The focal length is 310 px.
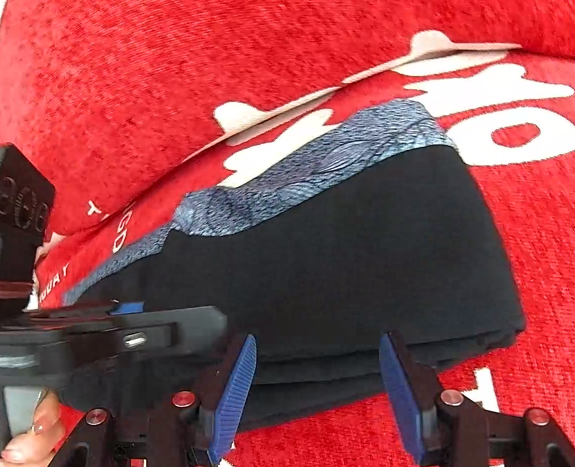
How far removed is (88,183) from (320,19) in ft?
1.074

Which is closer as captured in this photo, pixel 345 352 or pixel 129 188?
pixel 345 352

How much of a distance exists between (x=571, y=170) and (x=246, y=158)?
0.294m

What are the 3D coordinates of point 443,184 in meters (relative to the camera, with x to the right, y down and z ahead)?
(0.093, -0.031, 0.169)

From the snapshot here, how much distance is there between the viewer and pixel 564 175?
150 mm

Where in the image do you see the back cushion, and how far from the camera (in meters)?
[273, 18], 0.204 meters

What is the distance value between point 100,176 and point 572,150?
47.7 centimetres

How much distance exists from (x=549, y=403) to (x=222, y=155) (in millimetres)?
366

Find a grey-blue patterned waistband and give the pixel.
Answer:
(323, 169)

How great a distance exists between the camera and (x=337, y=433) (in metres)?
0.157

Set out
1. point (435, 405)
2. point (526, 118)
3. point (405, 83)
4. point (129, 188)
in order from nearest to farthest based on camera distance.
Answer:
point (435, 405)
point (526, 118)
point (405, 83)
point (129, 188)

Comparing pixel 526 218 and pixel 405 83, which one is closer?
pixel 526 218

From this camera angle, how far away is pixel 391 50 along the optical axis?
0.236m

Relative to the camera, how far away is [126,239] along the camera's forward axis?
0.385 meters

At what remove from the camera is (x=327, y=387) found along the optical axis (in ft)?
0.528

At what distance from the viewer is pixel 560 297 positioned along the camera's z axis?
125mm

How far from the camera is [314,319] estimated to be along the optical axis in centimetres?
17.4

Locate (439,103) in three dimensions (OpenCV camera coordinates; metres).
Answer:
(0.126, -0.114, 0.227)

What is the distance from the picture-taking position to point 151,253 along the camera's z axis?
28.7cm
